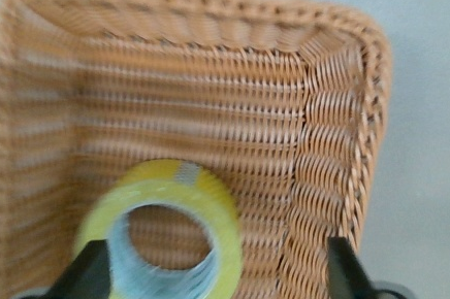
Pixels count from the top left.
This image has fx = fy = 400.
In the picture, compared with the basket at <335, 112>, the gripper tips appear lower.
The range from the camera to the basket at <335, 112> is 26.3 cm.
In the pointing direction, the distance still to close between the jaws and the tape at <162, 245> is 13.8 cm.
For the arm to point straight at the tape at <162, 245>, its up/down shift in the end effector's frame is 6.8 cm down.
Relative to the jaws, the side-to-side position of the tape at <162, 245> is 5.2 cm to the left.
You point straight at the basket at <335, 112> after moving 7.1 cm to the right and 4.1 cm up.
